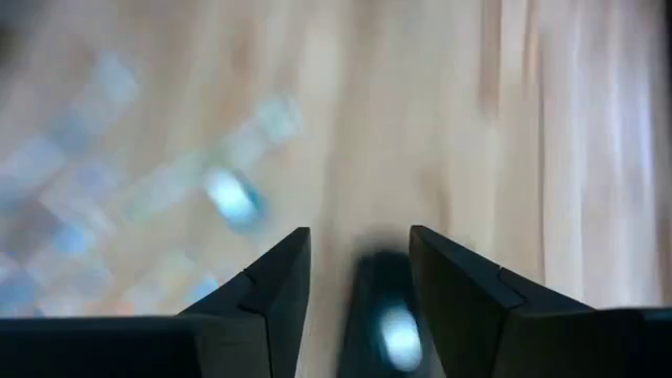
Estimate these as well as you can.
[request] How far across, left or right, is the caddy at pixel <379, 305> from the jaws?
A) left 3 cm B) right 3 cm
[reply] B) right 3 cm
[request] How deep is the caddy at pixel <379, 305> relative to the fingertips, in the gripper's pointing direction?
A) 4 cm B) 17 cm C) 9 cm D) 2 cm
[reply] B) 17 cm
[request] From the camera's perspective on the wrist, up or down to point at the caddy at pixel <379, 305>?
A) up B) down
[reply] B) down
